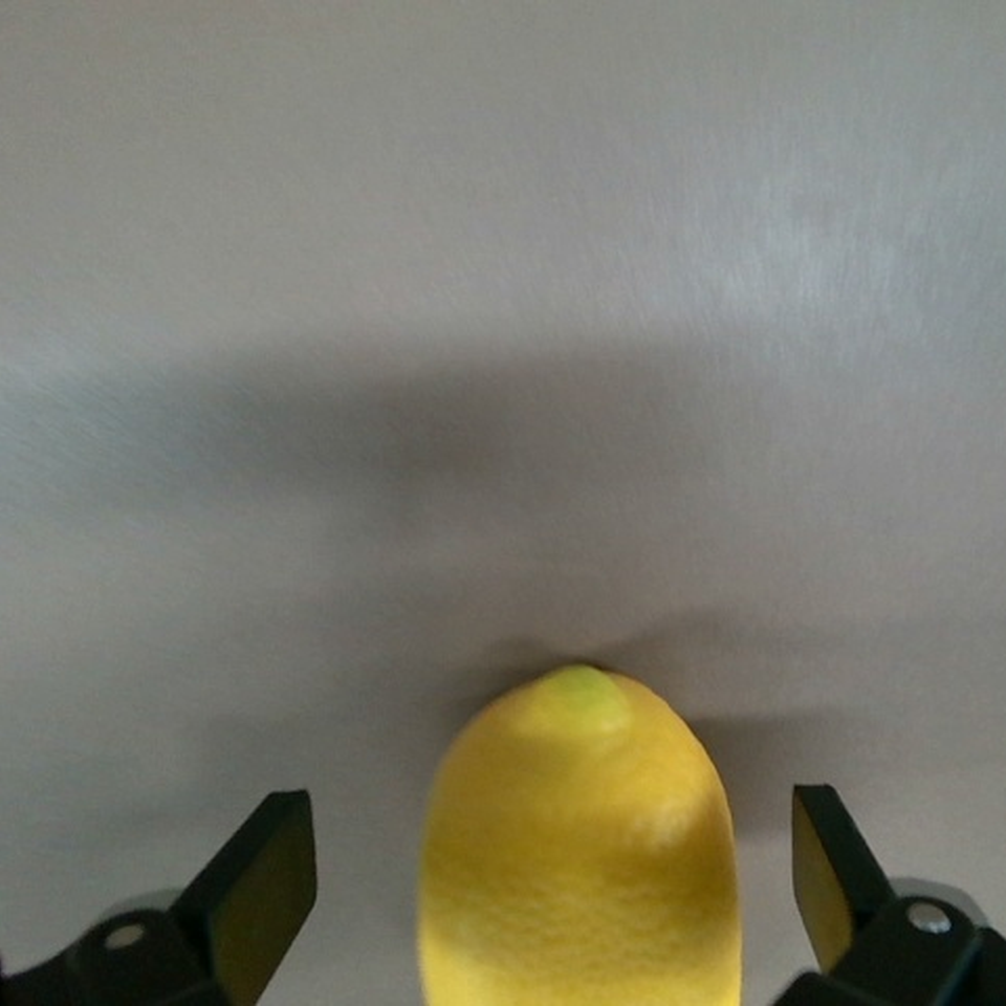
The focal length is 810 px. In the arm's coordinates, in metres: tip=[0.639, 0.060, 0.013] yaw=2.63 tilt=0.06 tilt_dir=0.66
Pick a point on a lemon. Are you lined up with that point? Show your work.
Lemon: at (575, 860)
Spot straight below the gripper: (553, 801)
Error right in the image: about 0.006 m
Error up in the image: about 0.007 m (measured parallel to the ground, though from here the point appears below the landing spot)
Image right, in the arm's axes = (cos(yaw), sin(yaw)) = (cos(2.63), sin(2.63)) = (-0.872, 0.490)
Image up, in the arm's axes = (-sin(yaw), cos(yaw)) = (-0.490, -0.872)
Move = error right * image right + error up * image up = 0.006 * (-0.872, 0.490) + 0.007 * (-0.490, -0.872) = (-0.009, -0.003) m
Goal = tip + move = (0.639, 0.060) + (-0.009, -0.003) = (0.630, 0.057) m
Distance to move = sqrt((-0.009)^2 + (-0.003)^2) = 0.009 m
Lined up (within 0.02 m)? 0.009 < 0.02, so yes
